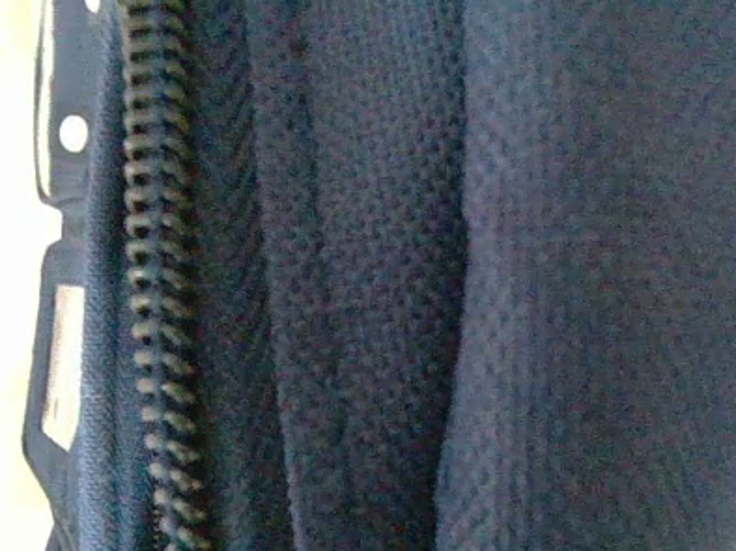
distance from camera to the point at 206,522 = 61 millimetres.
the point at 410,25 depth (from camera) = 65 millimetres.
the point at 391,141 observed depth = 64 millimetres.
